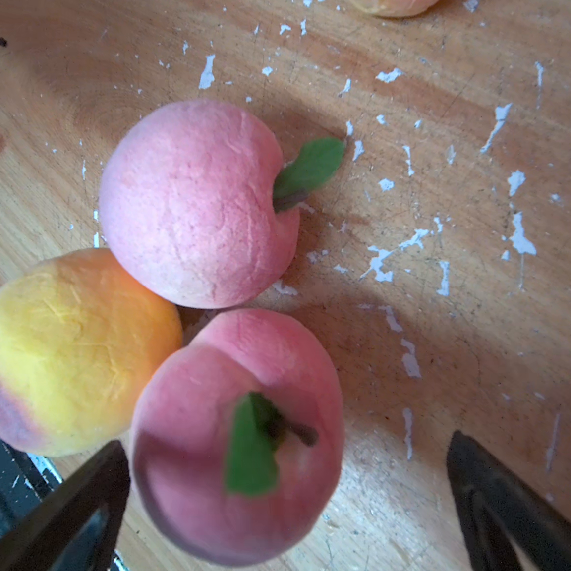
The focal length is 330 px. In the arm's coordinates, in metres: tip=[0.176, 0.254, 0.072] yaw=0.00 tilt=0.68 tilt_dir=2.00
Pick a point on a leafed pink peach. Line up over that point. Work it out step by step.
Leafed pink peach: at (236, 439)
Where the gripper would land: (291, 456)
Gap right in the picture ≈ -0.010 m
Gap up in the picture ≈ 0.008 m
Picture right, in the arm's axes = (cos(yaw), sin(yaw)) = (cos(0.00), sin(0.00)) = (1.000, 0.000)
Picture up, in the arm's axes = (-sin(yaw), cos(yaw)) = (0.000, 1.000)
Move = gap right * picture right + gap up * picture up = -0.010 * (1.000, 0.000) + 0.008 * (0.000, 1.000) = (-0.010, 0.008) m
Target = tip + move = (0.176, 0.254) + (-0.010, 0.008) = (0.166, 0.262) m
Length of the move = sqrt((-0.010)^2 + 0.008^2) = 0.013 m
Lined up to begin with (within 0.02 m)? 0.013 < 0.02, so yes
